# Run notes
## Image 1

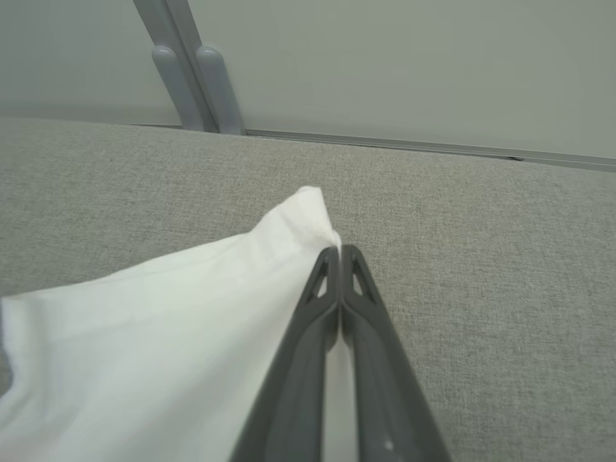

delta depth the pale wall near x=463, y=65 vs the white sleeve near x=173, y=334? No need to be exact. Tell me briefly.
29 cm farther.
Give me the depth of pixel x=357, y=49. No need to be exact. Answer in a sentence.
It's 43 cm away.
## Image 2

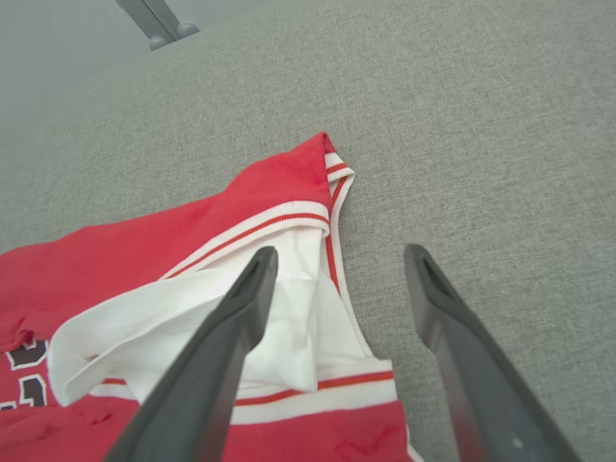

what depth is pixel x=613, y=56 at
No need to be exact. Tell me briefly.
Maybe 17 cm.
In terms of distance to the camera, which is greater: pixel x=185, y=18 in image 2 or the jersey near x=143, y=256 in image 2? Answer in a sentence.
It would be pixel x=185, y=18 in image 2.
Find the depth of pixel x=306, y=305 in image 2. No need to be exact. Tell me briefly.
About 14 cm from the camera.
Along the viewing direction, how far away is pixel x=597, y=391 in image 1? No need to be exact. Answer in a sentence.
It's roughly 13 cm from the lens.
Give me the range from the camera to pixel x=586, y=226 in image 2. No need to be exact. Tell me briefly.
About 14 cm.
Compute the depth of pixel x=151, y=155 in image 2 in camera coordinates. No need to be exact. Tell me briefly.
Roughly 25 cm from the viewpoint.
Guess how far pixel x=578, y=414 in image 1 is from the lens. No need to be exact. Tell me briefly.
Close to 13 cm.
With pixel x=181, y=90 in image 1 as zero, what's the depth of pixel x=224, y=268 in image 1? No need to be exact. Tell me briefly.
Roughly -36 cm.
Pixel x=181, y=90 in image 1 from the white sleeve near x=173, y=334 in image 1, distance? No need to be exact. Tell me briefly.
Close to 49 cm.
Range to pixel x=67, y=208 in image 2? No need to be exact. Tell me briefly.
Estimated at 26 cm.
